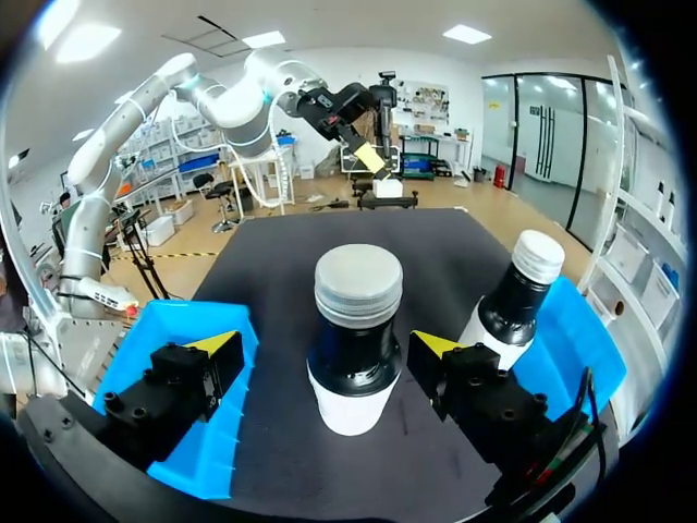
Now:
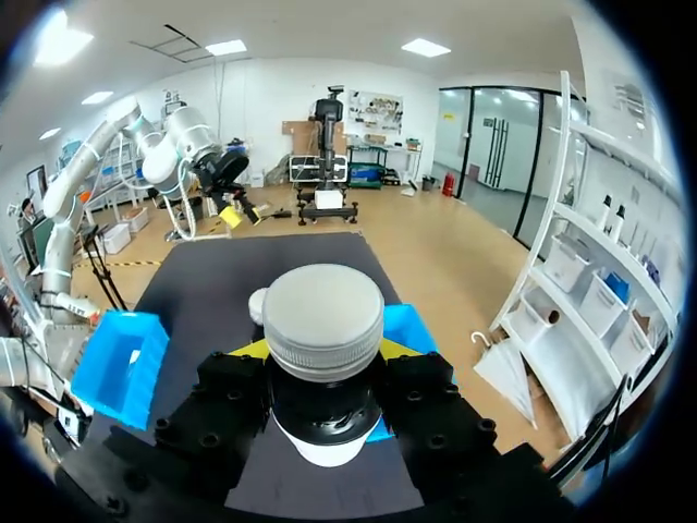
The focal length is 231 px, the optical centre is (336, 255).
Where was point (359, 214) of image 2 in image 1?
[419, 203]
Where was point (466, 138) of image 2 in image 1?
[514, 128]
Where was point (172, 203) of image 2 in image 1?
[220, 193]
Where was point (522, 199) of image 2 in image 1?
[572, 190]
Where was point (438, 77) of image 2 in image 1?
[481, 65]
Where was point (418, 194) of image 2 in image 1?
[471, 185]
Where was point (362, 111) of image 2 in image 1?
[409, 101]
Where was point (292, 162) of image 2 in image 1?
[343, 153]
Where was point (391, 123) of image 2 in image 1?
[439, 113]
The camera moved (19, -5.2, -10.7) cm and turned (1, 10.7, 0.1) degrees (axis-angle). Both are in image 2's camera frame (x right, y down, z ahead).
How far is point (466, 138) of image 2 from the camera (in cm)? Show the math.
In image 1: (514, 128)
Lens distortion: too large to triangulate
Depth ≈ 340.0 cm
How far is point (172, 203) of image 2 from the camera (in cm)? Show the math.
In image 1: (220, 193)
Lens distortion: too large to triangulate
Depth ≈ 203.3 cm
